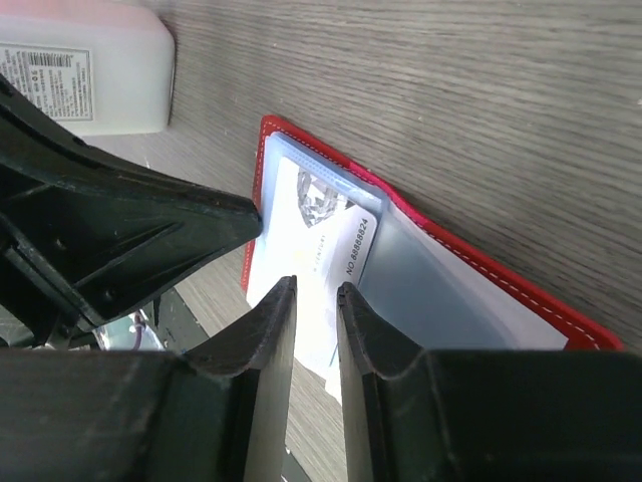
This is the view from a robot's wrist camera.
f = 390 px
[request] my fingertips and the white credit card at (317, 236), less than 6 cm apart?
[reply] yes
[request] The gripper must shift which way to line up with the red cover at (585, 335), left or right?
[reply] right
